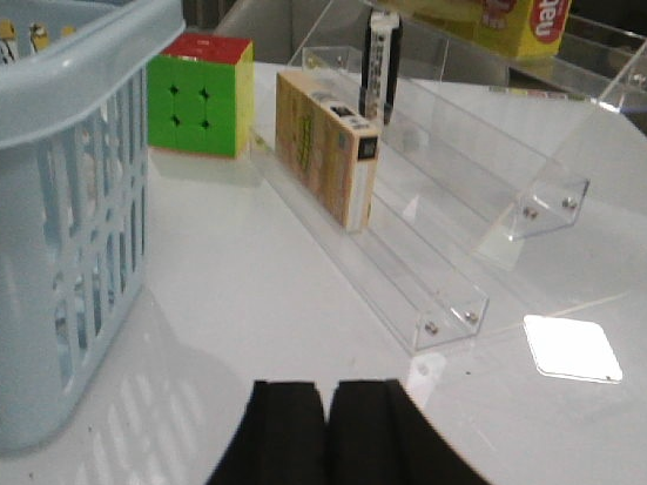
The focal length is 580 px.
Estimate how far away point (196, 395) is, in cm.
32.4
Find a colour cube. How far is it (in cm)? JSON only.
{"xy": [199, 93], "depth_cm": 54.3}
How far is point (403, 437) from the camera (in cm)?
8.9
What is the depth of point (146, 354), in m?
0.347
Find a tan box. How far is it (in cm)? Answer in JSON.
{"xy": [321, 147], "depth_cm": 47.9}
